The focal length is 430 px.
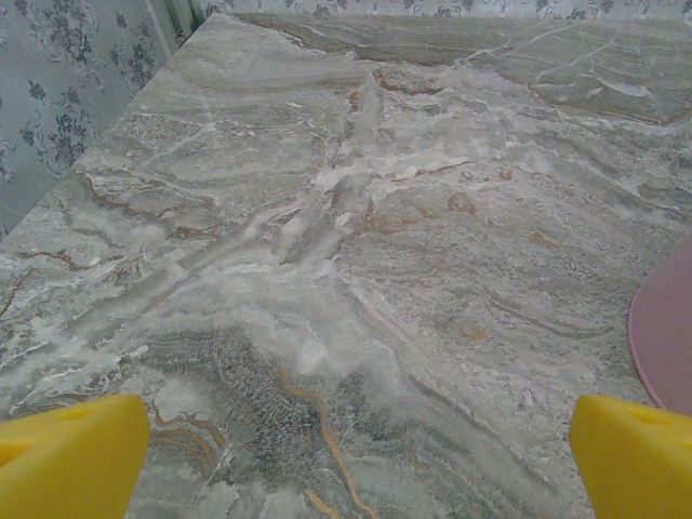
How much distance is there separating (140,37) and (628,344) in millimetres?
453

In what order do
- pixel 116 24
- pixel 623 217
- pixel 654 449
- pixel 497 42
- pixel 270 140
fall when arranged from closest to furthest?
1. pixel 654 449
2. pixel 623 217
3. pixel 270 140
4. pixel 497 42
5. pixel 116 24

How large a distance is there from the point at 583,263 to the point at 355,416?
0.122 meters

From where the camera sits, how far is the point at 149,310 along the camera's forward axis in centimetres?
18.9

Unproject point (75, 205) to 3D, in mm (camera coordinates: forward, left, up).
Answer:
(237, 156, 31)

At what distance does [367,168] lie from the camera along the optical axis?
240mm

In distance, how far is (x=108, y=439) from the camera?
0.265 feet

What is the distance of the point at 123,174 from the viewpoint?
0.826 ft

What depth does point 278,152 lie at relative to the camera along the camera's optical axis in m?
0.254

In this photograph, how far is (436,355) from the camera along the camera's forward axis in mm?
167

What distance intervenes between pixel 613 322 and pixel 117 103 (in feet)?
1.340

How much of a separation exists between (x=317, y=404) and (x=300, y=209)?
105 mm

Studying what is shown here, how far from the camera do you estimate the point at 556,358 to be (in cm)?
16.3

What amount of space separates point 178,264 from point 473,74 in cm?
23.2

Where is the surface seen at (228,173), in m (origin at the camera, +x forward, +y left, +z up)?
(0.245, 0.071, 0.050)

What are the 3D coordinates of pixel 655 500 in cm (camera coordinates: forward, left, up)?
(6.8, -4.9, -3.9)

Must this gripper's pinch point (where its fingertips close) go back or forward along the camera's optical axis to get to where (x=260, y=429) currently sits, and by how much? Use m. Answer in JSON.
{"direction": "forward", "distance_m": 0.061}

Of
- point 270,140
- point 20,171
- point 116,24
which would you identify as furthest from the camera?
point 116,24

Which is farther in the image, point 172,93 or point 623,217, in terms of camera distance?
point 172,93

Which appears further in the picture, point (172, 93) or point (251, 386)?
point (172, 93)

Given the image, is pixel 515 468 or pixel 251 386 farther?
pixel 251 386

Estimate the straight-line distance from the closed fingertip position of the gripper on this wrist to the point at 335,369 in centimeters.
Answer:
7.4

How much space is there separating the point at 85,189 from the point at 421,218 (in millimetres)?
194

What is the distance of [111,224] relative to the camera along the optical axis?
0.741 feet

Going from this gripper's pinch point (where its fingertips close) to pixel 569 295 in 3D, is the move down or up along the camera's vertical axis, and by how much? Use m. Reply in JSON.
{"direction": "up", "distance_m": 0.020}

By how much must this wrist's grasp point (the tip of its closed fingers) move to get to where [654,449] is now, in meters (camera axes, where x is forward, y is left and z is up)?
(-0.025, -0.048, 0.005)

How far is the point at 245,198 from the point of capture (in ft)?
0.758
